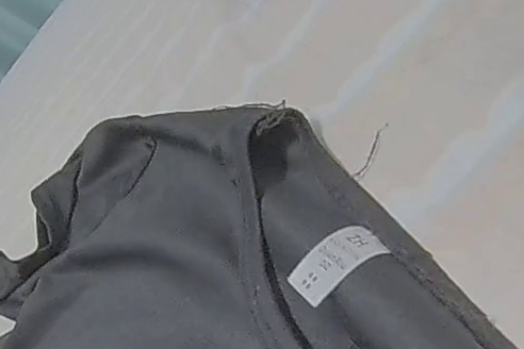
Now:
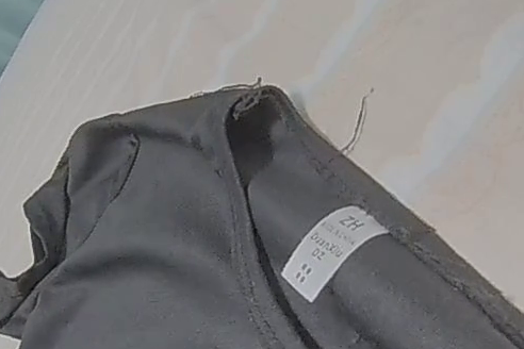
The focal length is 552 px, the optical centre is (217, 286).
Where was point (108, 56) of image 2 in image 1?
[129, 60]
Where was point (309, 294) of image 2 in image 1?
[313, 300]
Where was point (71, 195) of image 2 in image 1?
[81, 187]
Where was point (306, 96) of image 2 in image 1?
[324, 122]
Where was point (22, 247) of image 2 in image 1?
[25, 232]
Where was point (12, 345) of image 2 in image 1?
[5, 325]
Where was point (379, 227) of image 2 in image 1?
[382, 247]
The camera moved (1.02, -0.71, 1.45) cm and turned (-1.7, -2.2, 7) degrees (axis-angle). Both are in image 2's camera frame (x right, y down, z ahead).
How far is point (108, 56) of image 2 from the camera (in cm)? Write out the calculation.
In image 1: (129, 60)
Lens distortion: too large to triangulate
Estimated depth ≈ 48.2 cm
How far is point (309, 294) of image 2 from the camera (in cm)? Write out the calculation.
In image 1: (313, 300)
Lens distortion: small
With the camera's turn undone = (313, 300) rotated by (1.7, 2.2, -7) degrees = (335, 271)
Shift in x = 335 - 309 = 26 px
Pixels from centre = 335 - 217 = 118 px
Depth = (focal length × move right - pixels from centre × move ahead) / shift = (552 × 1.02 - 118 × 1.45) / 26 = (563.04 - 171.1) / 26 = 391.94 / 26 = 15.1 cm
